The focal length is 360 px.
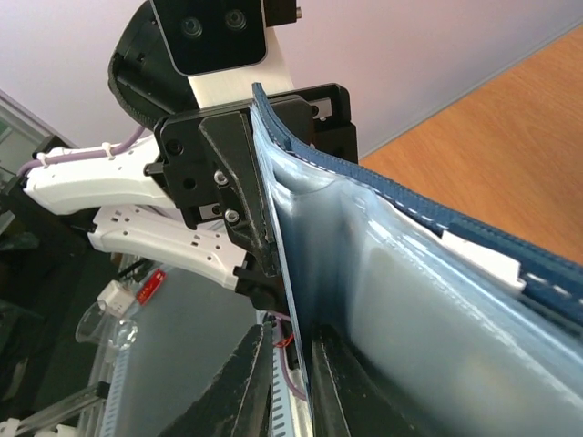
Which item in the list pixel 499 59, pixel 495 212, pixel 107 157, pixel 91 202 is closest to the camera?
pixel 107 157

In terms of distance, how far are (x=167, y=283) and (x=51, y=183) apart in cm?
50.1

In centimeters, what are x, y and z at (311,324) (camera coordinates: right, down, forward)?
(0.6, 3.0, 9.8)

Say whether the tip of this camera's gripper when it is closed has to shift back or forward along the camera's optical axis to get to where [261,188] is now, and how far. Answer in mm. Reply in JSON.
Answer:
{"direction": "forward", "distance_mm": 33}

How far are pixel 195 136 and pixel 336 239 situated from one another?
0.115 m

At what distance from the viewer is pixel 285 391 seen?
0.494 metres

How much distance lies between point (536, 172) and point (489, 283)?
518 millimetres

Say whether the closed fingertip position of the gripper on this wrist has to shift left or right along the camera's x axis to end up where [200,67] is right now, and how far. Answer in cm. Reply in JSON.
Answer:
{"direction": "left", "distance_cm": 4.0}

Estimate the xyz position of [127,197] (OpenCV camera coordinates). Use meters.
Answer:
(-0.158, -0.018, 0.350)

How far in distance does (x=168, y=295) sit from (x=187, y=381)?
228 millimetres

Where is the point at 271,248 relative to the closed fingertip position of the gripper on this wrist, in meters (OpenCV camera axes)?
(-0.007, -0.023, 0.024)

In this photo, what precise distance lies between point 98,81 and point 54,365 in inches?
107.28

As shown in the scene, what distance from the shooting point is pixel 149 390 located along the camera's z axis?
653mm

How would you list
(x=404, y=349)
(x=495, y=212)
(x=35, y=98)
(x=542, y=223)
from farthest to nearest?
(x=35, y=98), (x=495, y=212), (x=542, y=223), (x=404, y=349)

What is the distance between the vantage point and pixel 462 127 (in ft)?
1.936

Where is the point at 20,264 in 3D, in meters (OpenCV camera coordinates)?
(-2.940, 0.533, 3.878)

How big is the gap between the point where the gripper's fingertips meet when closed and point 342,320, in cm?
1.5

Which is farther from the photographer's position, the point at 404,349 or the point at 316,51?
the point at 316,51

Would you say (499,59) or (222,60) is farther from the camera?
(499,59)

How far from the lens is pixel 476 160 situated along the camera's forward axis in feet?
1.761

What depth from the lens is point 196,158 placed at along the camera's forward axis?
0.181 meters

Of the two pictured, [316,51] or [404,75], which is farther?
[404,75]

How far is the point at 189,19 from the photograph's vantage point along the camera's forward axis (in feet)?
0.469

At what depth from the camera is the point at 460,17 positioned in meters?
0.607

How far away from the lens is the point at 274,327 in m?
0.562

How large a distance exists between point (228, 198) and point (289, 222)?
0.090 m

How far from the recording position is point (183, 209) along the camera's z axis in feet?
0.659
